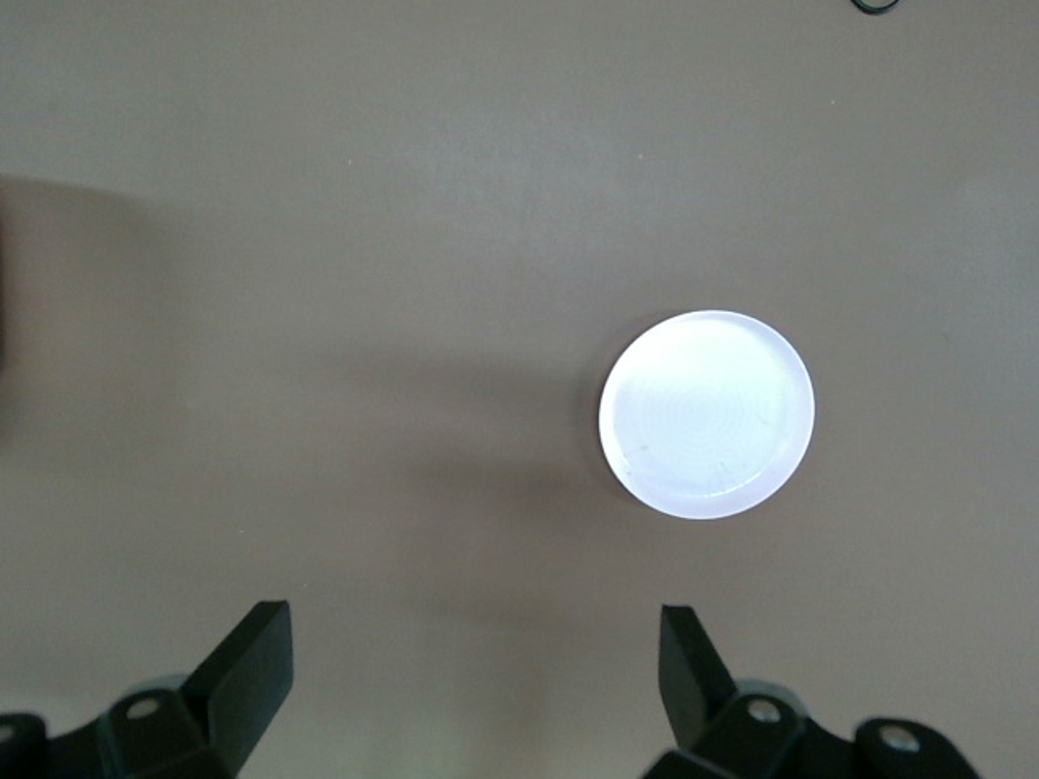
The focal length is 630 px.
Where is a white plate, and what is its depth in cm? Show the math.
Position in the image: (708, 401)
Edge pixels: (599, 415), (814, 415)
Span in pixels = 814 - 599 = 215 px
True span ≈ 18.6 cm
Depth = focal length · true span / span in pixels = 630 · 18.6 / 215 = 54.5 cm
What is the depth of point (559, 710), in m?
0.621
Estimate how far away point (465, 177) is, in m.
0.525
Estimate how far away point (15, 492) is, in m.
0.585
